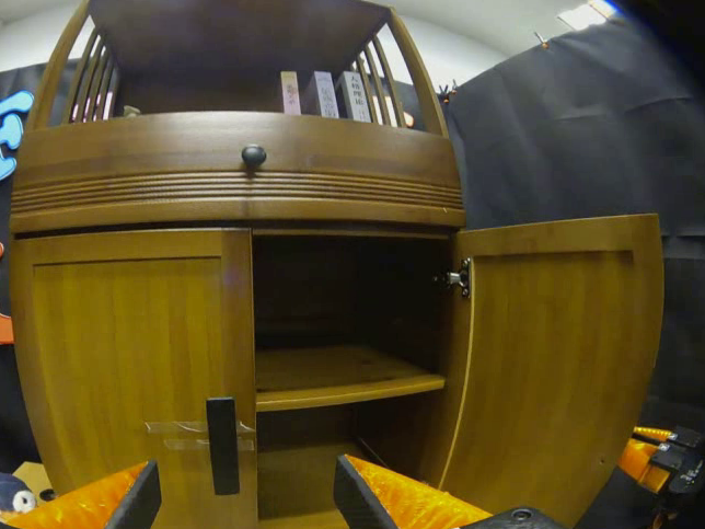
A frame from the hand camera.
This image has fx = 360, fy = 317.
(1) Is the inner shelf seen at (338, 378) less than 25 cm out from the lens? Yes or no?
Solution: No
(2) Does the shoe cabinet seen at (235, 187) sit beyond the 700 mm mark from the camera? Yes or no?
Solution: No
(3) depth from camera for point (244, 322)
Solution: Close to 33.6 cm.
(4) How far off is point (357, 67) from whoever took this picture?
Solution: Roughly 69.0 cm from the viewpoint.
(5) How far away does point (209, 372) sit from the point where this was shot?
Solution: Roughly 31.9 cm.
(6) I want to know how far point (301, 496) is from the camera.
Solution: It's 47.0 cm away.
